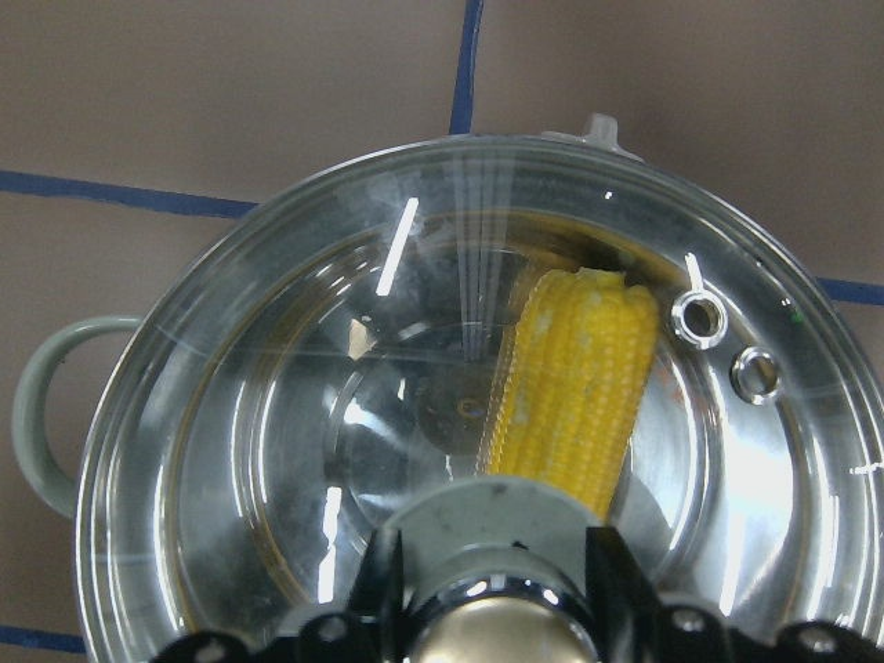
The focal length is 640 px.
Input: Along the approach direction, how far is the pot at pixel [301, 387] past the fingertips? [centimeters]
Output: 9.8
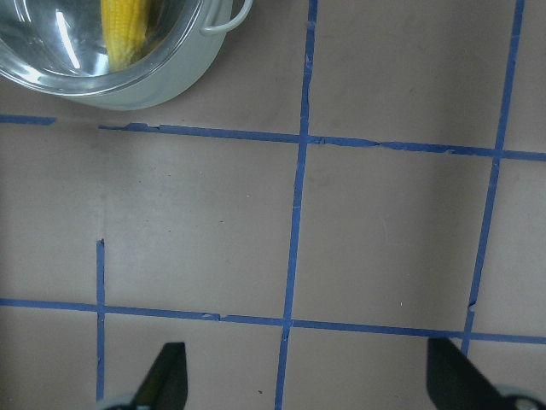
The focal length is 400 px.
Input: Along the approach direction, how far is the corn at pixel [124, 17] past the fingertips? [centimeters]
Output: 23.8
